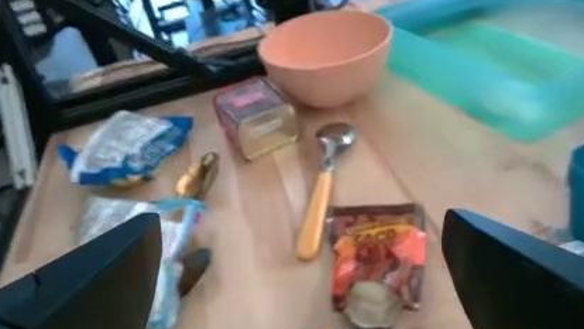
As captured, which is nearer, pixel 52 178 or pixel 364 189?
pixel 364 189

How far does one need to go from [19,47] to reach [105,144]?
0.646 feet

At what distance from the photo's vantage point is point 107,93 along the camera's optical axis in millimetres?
639

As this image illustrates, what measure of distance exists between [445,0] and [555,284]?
0.615 metres

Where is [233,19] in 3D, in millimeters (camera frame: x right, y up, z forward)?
(-356, 879, 2749)

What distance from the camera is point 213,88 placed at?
2.042 feet

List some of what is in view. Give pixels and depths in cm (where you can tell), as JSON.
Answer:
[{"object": "pink bowl", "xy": [325, 52]}, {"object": "green tray", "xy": [526, 55], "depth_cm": 55.4}, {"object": "gold spoon", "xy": [323, 182], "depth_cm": 42.2}, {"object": "red sachet", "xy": [377, 253], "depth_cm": 33.1}]

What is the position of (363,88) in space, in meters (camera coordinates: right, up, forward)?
(0.076, 0.082, 0.498)

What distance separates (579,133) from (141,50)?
1.609 ft

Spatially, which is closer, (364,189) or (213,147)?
(364,189)

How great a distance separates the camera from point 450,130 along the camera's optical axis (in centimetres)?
46.5

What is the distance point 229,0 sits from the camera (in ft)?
9.862

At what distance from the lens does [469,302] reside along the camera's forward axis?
0.324ft

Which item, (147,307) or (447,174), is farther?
(447,174)

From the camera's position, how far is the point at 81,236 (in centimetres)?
35.1

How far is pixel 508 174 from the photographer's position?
404 mm

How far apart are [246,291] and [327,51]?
34.2 centimetres

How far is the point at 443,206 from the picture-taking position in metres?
0.387
